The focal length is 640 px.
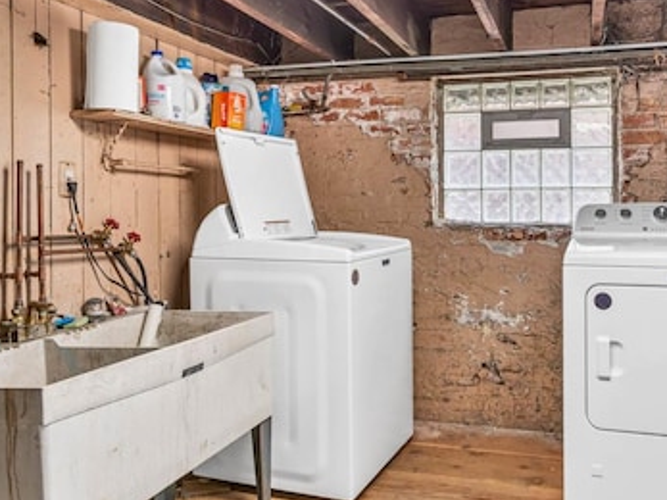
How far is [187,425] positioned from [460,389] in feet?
6.11

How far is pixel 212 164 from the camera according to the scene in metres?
3.50

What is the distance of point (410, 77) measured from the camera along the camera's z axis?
346cm

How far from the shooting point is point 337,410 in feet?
8.49

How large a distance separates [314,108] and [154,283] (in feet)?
4.37

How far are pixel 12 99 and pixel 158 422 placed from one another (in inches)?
48.6

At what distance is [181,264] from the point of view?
3.26 metres

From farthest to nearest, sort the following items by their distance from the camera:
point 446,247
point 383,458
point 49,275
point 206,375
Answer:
point 446,247 → point 383,458 → point 49,275 → point 206,375

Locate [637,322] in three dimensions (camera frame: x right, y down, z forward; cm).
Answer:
(111, 26, 222)

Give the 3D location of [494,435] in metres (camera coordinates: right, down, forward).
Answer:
(0.86, 0.98, 3.29)

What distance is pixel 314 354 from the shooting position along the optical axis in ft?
8.55

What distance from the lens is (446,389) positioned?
3.44 metres

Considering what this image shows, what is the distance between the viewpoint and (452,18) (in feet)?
11.4

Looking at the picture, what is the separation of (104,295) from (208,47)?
4.40 feet

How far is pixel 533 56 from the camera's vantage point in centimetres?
316

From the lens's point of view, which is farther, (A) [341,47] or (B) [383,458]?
(A) [341,47]

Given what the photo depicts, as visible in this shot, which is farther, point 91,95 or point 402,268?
point 402,268

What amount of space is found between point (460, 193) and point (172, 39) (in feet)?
5.23

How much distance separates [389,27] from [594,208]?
4.08 feet

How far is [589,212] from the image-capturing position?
2.83 metres

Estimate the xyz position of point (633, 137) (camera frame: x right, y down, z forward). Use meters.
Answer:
(1.50, -0.56, 3.06)

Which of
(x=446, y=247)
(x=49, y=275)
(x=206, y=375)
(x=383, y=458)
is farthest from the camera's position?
(x=446, y=247)

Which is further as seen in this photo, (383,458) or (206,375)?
(383,458)
